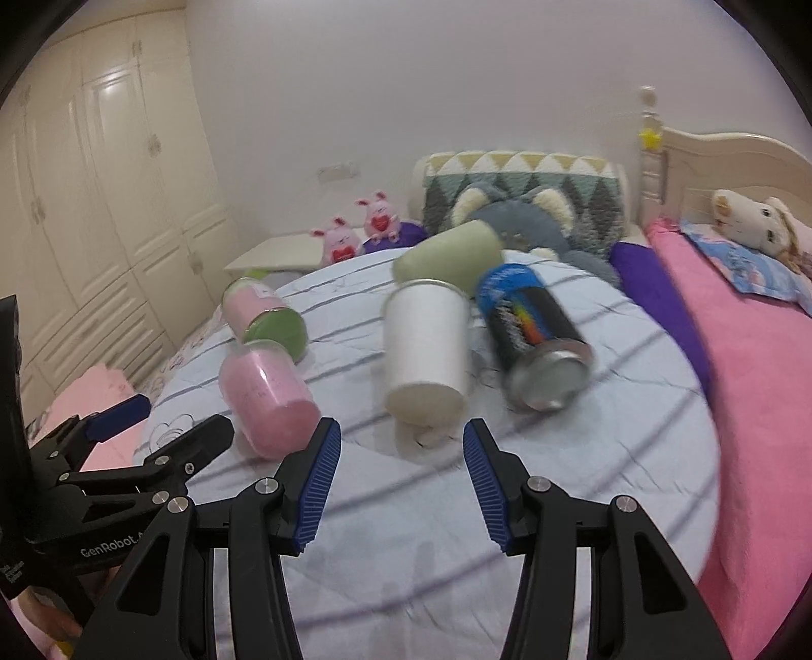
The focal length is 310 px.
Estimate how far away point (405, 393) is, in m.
0.189
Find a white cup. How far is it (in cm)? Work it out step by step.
Position in the image: (427, 317)
Opposite edges: (427, 279), (427, 426)
Apparent size = 426 - 279 = 147 px
Actual size: about 10.6 cm
Depth = focal length * actual size / apparent size = 310 * 10.6 / 147 = 22.4 cm
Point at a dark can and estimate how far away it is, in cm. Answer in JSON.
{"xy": [545, 358], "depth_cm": 17.1}
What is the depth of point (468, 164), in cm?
90.3
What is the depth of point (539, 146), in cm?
84.9
